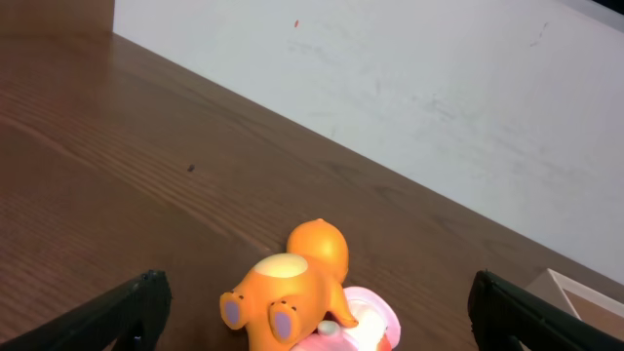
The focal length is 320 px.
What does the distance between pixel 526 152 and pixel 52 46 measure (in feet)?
2.68

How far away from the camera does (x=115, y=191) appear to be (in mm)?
318

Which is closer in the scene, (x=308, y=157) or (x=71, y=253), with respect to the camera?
(x=71, y=253)

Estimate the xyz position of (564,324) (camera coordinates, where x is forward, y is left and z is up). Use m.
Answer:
(0.063, -0.050, -0.030)

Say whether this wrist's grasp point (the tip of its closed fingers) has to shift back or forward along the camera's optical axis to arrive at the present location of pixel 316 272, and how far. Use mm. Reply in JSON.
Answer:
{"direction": "forward", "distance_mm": 141}

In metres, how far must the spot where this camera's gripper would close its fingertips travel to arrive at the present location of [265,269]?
0.14

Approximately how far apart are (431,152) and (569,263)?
34.5cm

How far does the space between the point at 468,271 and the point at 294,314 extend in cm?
34.4

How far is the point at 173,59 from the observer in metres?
0.64

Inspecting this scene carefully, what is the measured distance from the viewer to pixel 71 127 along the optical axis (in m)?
0.37

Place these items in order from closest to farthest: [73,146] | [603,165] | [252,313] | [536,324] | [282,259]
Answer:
[536,324]
[252,313]
[282,259]
[73,146]
[603,165]

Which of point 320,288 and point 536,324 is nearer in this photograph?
point 536,324

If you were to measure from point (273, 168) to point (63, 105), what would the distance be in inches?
10.96

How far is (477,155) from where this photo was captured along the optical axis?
0.57 m

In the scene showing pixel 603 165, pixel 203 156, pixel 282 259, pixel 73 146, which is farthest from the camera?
pixel 603 165

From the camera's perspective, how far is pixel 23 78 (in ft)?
1.35

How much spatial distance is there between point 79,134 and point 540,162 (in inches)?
27.52

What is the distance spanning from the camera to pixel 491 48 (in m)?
0.49

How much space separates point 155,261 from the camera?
272mm

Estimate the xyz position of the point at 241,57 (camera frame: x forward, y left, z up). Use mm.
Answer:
(601, 140, 227)

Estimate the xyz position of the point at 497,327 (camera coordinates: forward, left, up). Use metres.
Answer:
(0.077, -0.045, -0.037)

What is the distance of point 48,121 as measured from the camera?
36.3 cm

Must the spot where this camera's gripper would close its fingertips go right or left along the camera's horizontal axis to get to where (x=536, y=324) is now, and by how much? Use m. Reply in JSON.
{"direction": "right", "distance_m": 0.046}

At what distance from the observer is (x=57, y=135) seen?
35.0 cm

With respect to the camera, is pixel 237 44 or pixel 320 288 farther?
pixel 237 44

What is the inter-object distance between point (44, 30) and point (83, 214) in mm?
443

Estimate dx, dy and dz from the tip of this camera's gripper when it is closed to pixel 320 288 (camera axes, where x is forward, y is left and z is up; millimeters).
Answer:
(134, -5, -47)
